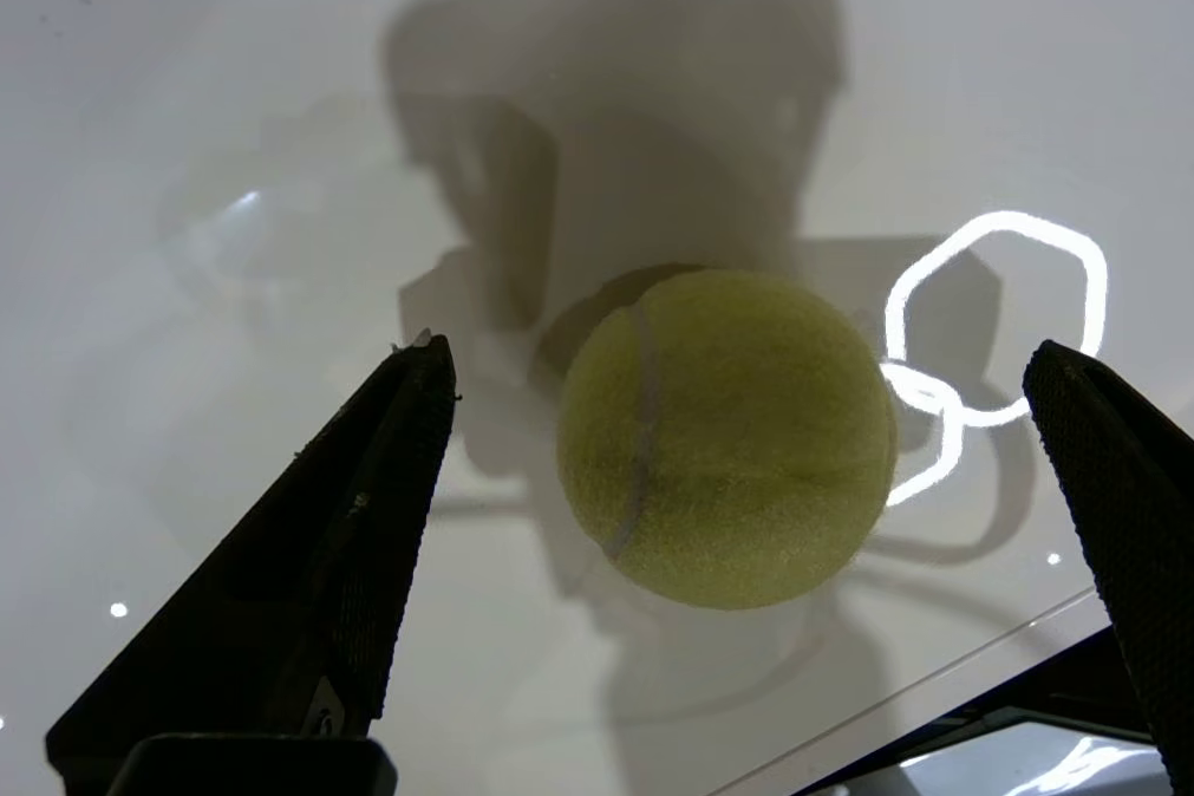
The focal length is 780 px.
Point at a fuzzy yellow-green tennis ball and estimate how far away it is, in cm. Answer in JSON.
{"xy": [728, 429], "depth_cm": 12.0}
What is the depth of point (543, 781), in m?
0.239
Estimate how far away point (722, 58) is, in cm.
14.8
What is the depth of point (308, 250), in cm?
16.0
